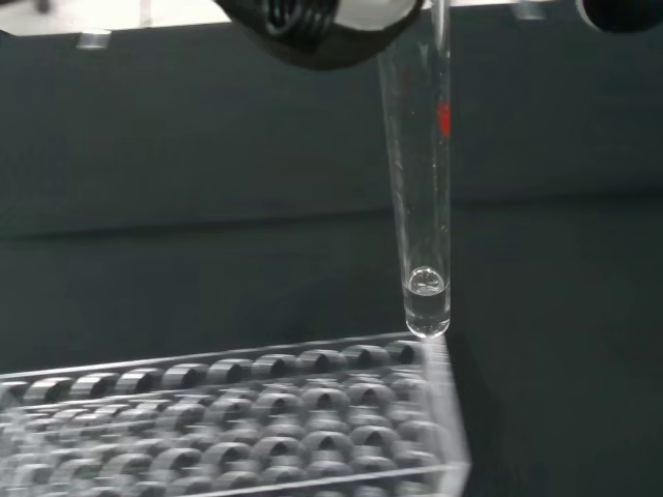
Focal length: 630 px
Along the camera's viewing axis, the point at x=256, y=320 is 45.3 cm out.
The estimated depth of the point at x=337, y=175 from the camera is 55.8 cm.
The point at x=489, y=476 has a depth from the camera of 36.8 cm.
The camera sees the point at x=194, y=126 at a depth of 61.3 cm.
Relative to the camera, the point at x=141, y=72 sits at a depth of 68.1 cm.
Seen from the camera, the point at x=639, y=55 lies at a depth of 66.6 cm.
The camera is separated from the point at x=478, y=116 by 60.5 cm.
